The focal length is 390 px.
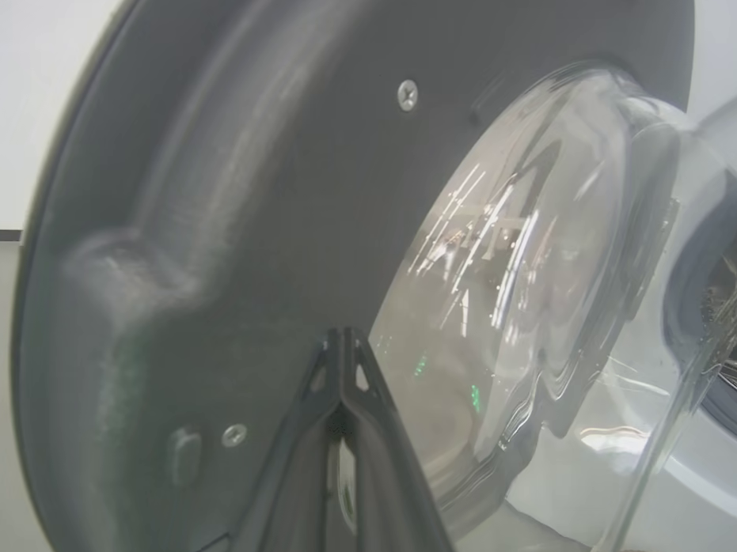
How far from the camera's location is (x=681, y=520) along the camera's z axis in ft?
1.452

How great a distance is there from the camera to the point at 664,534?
45.9cm

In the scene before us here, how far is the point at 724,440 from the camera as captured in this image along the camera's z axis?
410mm

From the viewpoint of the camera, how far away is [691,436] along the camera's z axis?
42.7 cm

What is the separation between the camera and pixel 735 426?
406 mm
